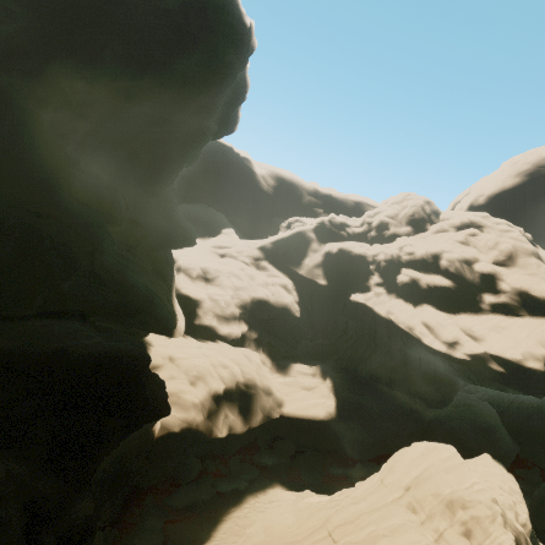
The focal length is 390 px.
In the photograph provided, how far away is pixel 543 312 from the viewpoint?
28509 mm

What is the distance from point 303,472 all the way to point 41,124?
2774cm

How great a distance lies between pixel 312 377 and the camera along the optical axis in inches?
1400

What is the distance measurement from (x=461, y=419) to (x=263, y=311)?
75.8 feet

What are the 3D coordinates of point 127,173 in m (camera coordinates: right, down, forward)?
(-8.29, -5.77, 23.32)

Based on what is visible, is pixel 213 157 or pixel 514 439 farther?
pixel 213 157

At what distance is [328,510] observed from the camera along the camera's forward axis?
791 inches

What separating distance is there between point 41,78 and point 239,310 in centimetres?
2283

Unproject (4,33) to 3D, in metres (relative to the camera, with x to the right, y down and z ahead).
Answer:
(-11.91, -10.69, 18.31)

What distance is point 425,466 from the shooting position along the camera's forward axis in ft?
60.1

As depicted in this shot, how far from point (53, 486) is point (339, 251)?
36.3 meters

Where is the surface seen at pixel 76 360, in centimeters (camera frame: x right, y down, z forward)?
(-680, 307, 1428)

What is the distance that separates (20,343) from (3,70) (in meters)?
12.4

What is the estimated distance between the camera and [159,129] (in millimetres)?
24384

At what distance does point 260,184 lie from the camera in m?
68.7

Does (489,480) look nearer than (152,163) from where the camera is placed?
Yes

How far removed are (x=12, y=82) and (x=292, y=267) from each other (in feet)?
105

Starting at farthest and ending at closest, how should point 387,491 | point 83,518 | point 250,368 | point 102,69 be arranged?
point 250,368, point 102,69, point 387,491, point 83,518

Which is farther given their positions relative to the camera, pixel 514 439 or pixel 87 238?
pixel 514 439

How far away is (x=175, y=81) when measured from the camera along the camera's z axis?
76.4ft

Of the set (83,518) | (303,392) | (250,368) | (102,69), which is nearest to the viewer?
(83,518)

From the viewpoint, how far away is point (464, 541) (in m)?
15.0

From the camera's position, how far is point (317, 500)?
2532cm
